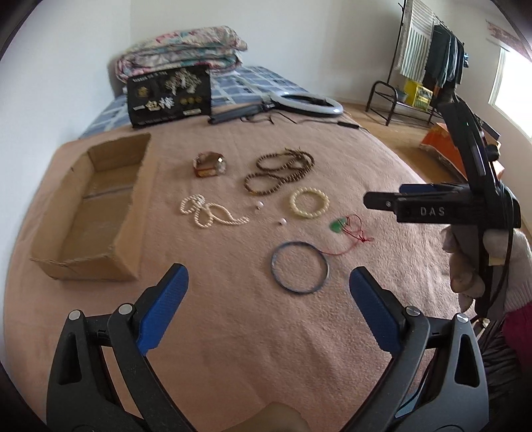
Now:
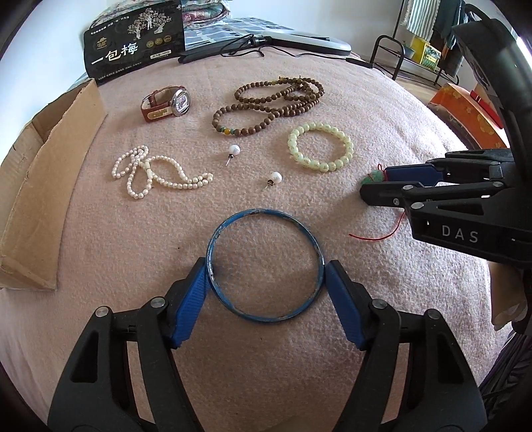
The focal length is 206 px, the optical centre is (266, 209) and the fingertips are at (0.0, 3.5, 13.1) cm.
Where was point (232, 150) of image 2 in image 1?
[258, 205]
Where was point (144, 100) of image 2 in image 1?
[194, 160]
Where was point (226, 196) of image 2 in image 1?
[256, 230]
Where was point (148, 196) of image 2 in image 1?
[210, 227]
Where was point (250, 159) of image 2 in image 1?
[268, 210]
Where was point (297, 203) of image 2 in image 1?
[294, 235]
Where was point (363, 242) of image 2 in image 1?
[330, 255]
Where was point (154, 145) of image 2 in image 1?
[207, 195]
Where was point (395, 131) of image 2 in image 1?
[362, 187]
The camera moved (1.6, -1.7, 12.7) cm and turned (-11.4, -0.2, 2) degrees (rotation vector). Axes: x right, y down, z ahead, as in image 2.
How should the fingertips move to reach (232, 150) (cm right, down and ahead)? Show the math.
Match in image 1: (258, 205)
Lens distortion: small
With the camera's turn undone = (258, 205) rotated by (11.4, 0.2, -2) degrees = (258, 164)
Disparity in x = 258 - 232 = 26 px
Pixels from centre = 258 - 266 = -8 px
Depth = (focal length · move right - pixels from centre · move ahead) / disparity = (206 · 1.6 - (-8) · 12.7) / 26 = (329.6 - (-101.6)) / 26 = 431.2 / 26 = 16.6 cm
Right of the camera ≈ -2.9 cm
Down from the camera ≈ -4.9 cm
Offset = (right, down, depth) - fingertips = (-2.9, -4.9, 16.6) - (0.0, 3.5, 13.1) = (-2.9, -8.4, 3.5) cm
Is that point where the fingertips would close? no
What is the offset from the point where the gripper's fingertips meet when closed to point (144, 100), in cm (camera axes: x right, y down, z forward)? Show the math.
Match in image 1: (194, 160)
Lens distortion: too large to triangulate
Depth by eye ≈ 18.6 cm
Right of the camera ≈ -14.5 cm
Down from the camera ≈ -12.9 cm
Offset = (right, down, depth) - fingertips = (-14.5, -12.9, 18.6) - (0.0, 3.5, 13.1) = (-14.5, -16.4, 5.5) cm
Is that point where the fingertips would close? no
